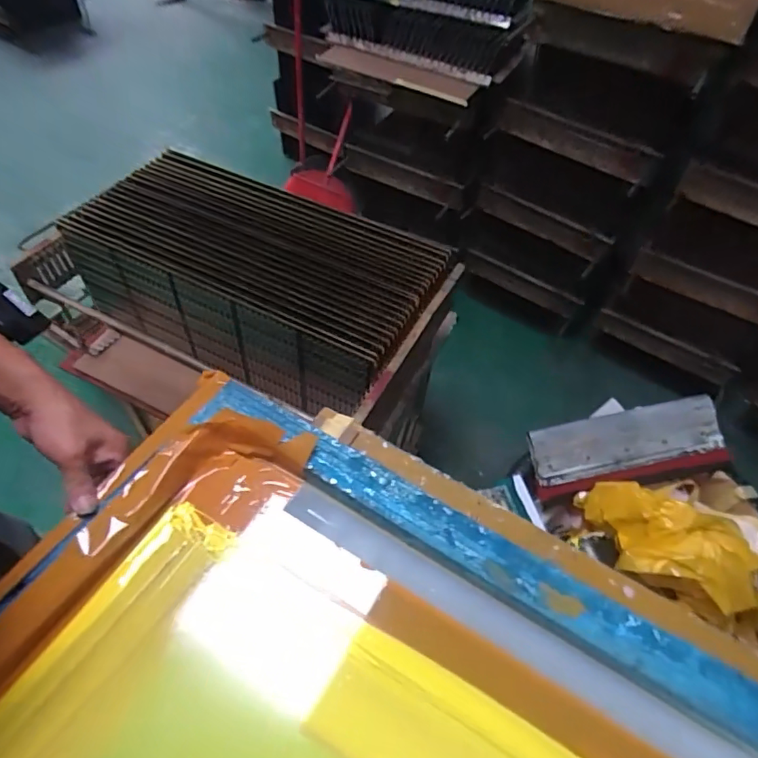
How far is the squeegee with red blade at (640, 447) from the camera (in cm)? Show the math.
Edge pixels: (532, 465), (720, 430)
Real size ≈ 33.5 cm
Size in pixels = √((720 − 532)² + (465 − 430)²) = 191 px
Focal length ≈ 520 px
Depth = focal length × real size ÷ size in pixels = 520 × 33.5 ÷ 191 = 91.2 cm
